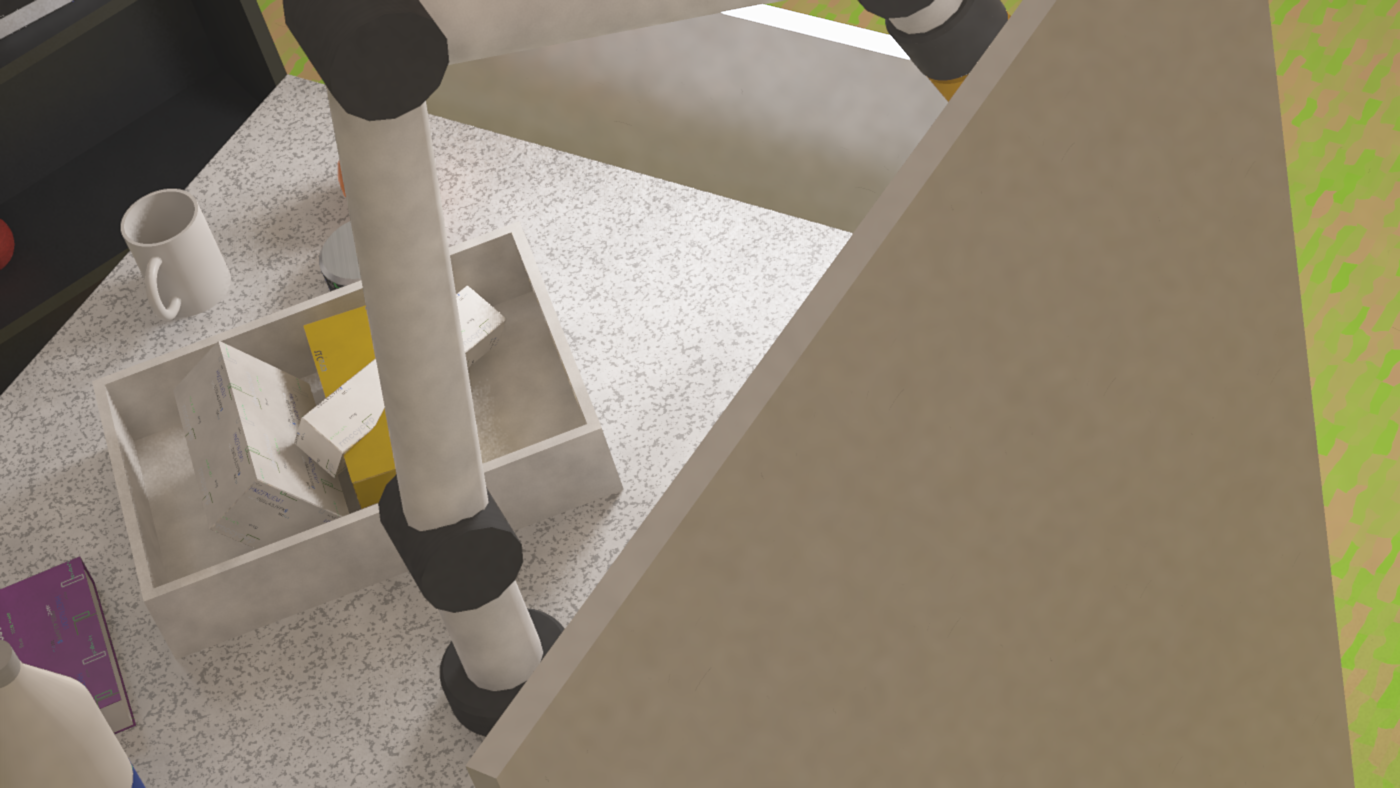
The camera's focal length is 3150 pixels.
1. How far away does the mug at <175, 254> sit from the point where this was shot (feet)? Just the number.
8.9
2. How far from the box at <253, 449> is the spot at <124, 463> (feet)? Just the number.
0.5
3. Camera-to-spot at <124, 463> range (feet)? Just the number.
8.4
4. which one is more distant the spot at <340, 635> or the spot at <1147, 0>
spot at <340, 635>
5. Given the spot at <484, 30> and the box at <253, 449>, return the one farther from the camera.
box at <253, 449>
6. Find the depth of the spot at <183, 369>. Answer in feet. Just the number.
8.6
